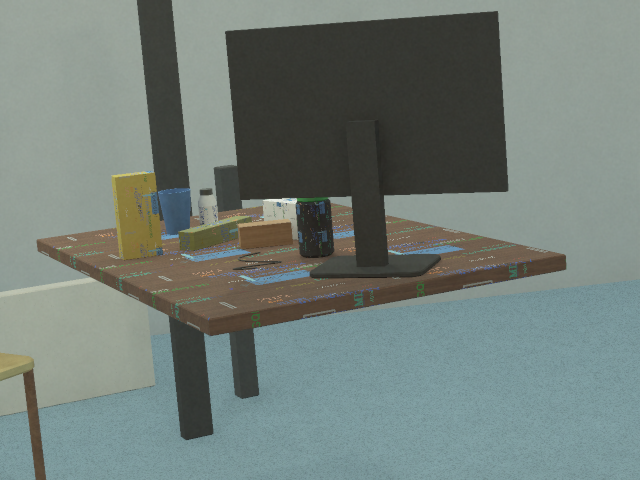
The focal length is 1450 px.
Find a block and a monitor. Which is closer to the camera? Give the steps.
Block: pixel (265, 234), depth ≈ 303.5 cm
Monitor: pixel (369, 120), depth ≈ 264.9 cm
Depths: 264.9 < 303.5
Closer to the camera: monitor
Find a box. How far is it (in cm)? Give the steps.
Position in the image: (137, 215)
Opposite edges: (132, 173), (141, 257)
Size in pixels = √((141 - 132)² + (257 - 173)²) = 84 px
Real size ≈ 17.6 cm
Depth = focal length × real size / size in pixels = 1450 × 17.6 / 84 = 303.8 cm
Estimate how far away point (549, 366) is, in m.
5.038
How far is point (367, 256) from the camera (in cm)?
268.3
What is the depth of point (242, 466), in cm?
424.0
